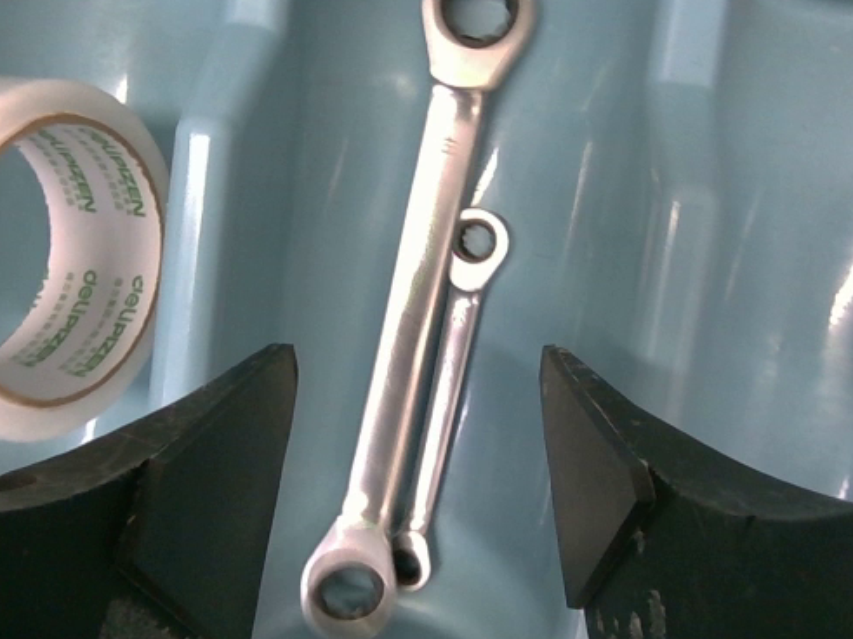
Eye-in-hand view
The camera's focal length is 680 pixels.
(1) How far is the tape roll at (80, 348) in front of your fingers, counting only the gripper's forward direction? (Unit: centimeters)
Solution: That'd be 3.9cm.
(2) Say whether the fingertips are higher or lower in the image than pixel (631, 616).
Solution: The fingertips are higher in the image.
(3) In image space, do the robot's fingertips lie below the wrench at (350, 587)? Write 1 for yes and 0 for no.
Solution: 0.
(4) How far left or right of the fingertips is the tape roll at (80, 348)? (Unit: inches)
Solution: Something like 4.3in to the left.
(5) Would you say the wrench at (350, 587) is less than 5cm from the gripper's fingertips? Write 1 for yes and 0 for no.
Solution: 0
